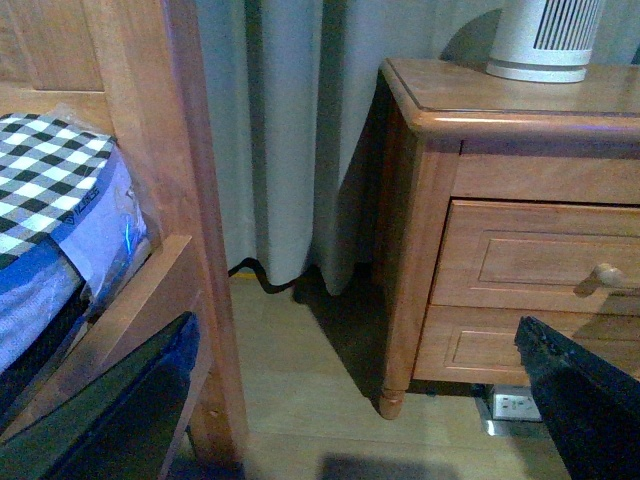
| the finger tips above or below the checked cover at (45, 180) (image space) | Below. |
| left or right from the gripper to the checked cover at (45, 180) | Left. |
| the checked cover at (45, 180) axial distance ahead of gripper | 163 mm. |
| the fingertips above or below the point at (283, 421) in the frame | Above. |
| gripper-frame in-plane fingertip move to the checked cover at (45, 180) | 184 mm to the left; 21 mm down. |
